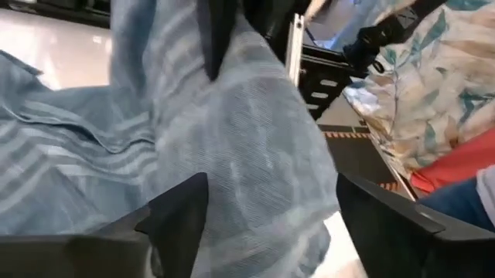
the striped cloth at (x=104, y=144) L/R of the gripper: Left.
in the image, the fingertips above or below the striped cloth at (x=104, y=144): Below.
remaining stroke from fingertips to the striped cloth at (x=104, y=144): 15 cm.
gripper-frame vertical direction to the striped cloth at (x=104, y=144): Down.
